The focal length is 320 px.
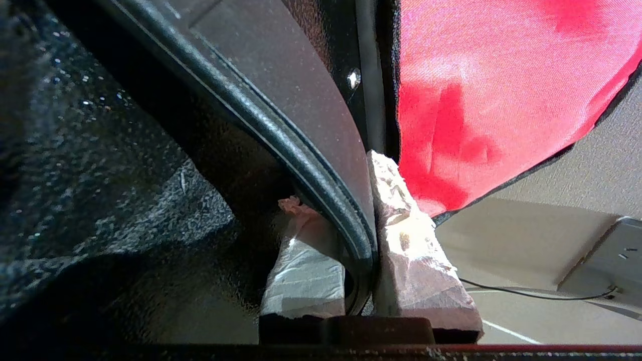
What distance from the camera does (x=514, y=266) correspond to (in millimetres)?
463

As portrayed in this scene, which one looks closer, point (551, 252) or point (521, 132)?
point (521, 132)

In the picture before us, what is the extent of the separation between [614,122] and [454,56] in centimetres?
17.8

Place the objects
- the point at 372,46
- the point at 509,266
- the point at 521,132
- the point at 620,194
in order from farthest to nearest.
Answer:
the point at 509,266, the point at 620,194, the point at 521,132, the point at 372,46

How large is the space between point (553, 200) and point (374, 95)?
0.956 feet

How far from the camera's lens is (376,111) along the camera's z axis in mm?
164

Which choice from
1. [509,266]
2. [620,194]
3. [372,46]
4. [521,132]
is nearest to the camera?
[372,46]

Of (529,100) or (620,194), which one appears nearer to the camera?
(529,100)

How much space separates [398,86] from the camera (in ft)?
0.53

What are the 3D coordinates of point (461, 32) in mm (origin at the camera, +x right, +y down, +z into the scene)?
(71, -77, 164)

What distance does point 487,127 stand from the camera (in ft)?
0.67

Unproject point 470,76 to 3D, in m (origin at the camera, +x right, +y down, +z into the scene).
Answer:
(0.083, -0.059, 0.180)

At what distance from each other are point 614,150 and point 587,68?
0.409 feet

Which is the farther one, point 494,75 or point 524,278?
point 524,278

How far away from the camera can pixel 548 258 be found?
41.3cm

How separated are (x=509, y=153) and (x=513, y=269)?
0.33m

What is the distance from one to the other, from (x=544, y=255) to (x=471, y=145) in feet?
0.99

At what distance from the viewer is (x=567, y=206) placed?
1.103 feet

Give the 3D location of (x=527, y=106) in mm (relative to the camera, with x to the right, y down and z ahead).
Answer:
(128, -47, 200)

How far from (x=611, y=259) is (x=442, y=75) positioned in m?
0.35

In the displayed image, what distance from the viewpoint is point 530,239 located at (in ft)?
1.32

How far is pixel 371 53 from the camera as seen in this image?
14.8 cm

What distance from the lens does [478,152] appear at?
0.21m
